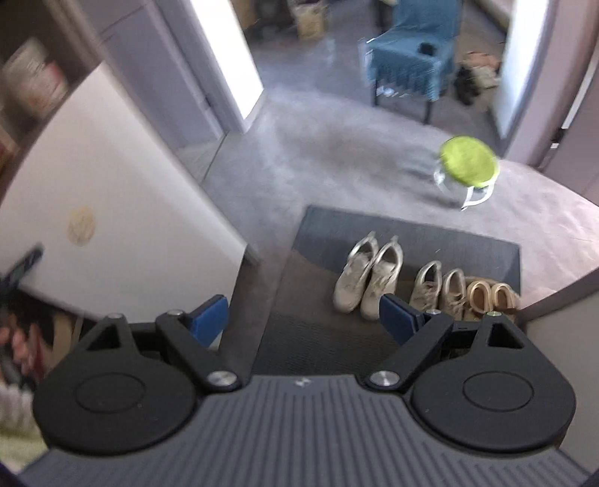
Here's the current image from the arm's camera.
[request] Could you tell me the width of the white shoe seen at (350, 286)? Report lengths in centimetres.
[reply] Somewhere near 9.0 centimetres.
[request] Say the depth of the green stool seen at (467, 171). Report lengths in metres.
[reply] 0.954 metres, roughly.
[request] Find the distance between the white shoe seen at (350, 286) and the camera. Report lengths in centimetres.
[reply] The white shoe seen at (350, 286) sits about 96.3 centimetres away.
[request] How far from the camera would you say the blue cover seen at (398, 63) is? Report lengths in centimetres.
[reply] Somewhere near 113.2 centimetres.
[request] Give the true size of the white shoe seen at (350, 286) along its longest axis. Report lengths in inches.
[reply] About 11.7 inches, I think.
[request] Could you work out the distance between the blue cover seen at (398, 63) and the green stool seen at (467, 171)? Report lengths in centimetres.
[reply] It's about 65.4 centimetres.
